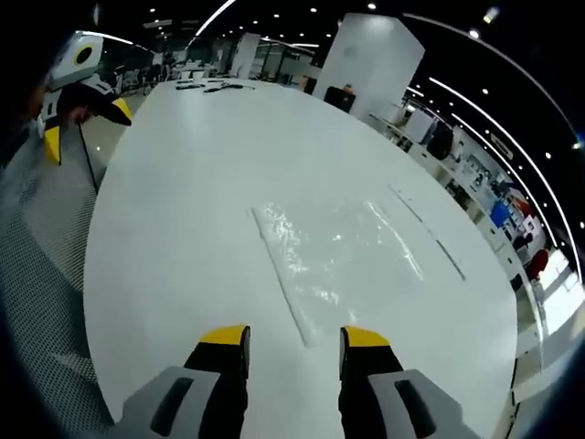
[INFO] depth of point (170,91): 0.598 m
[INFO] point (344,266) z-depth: 0.218 m
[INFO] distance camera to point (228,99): 0.584 m
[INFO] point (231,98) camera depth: 0.605 m
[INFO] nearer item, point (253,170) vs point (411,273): point (411,273)
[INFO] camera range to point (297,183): 0.301 m
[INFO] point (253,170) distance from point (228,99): 0.547 m
